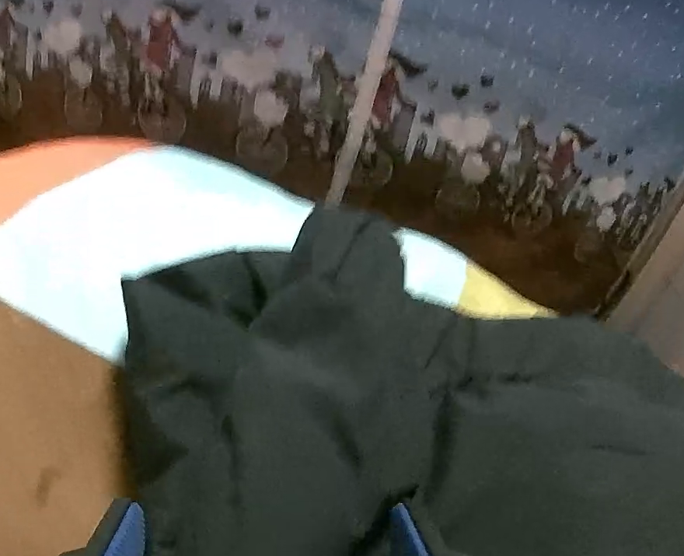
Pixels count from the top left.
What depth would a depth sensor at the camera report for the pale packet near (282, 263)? I can't tell, because I don't see any pale packet.
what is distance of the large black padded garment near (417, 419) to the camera From the lens, the large black padded garment near (417, 419) is about 0.150m away.
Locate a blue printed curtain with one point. (262, 14)
